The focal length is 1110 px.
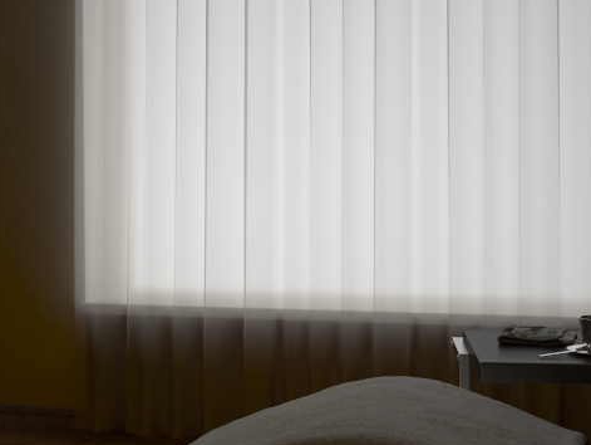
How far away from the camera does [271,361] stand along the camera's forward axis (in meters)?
3.68

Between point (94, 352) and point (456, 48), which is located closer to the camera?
point (456, 48)

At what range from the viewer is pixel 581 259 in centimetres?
346

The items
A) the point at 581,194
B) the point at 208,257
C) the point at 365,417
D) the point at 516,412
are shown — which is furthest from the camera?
the point at 208,257

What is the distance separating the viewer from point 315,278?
3.61m

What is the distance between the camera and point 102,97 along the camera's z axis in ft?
12.3

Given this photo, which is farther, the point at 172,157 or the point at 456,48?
the point at 172,157

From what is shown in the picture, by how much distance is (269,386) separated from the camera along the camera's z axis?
367 centimetres

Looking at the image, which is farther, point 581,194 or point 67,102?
point 67,102

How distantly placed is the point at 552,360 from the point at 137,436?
6.29ft

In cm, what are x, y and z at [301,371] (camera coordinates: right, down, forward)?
(2, 49, 366)

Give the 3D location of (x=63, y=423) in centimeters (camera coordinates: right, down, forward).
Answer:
(-83, 72, 394)

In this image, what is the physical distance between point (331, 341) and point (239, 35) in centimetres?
105

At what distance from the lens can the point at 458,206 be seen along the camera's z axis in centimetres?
350

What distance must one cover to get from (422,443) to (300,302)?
1.90m

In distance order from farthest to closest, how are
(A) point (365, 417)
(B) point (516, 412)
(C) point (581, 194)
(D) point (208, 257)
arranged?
(D) point (208, 257) → (C) point (581, 194) → (B) point (516, 412) → (A) point (365, 417)

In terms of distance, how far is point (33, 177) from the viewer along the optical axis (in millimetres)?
3940

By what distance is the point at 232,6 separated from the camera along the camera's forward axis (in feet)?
12.0

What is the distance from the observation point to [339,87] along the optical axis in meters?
3.60

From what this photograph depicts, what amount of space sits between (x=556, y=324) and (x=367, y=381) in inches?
53.3

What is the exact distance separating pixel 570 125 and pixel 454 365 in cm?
82

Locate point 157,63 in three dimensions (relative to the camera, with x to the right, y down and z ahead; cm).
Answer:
(-47, -54, 372)

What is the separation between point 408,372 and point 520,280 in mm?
457
